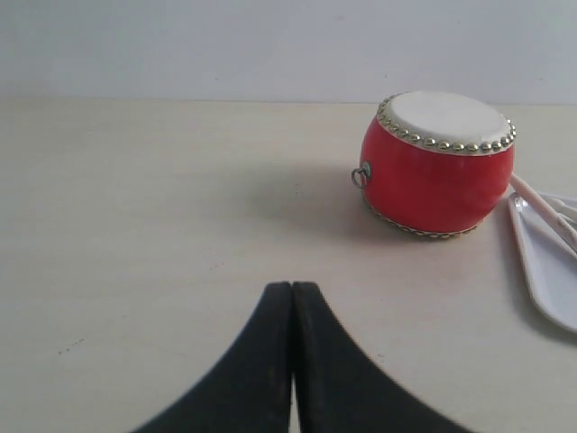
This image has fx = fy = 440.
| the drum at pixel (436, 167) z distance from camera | 37.5 cm. |
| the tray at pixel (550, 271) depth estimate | 39.5 cm. |
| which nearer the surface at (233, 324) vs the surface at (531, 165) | The surface at (233, 324). |
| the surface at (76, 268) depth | 36.9 cm. |
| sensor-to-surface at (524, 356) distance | 32.2 cm. |
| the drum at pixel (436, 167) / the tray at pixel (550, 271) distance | 14.1 cm. |
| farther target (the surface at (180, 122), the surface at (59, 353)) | The surface at (180, 122). |
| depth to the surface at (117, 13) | 58.9 cm. |
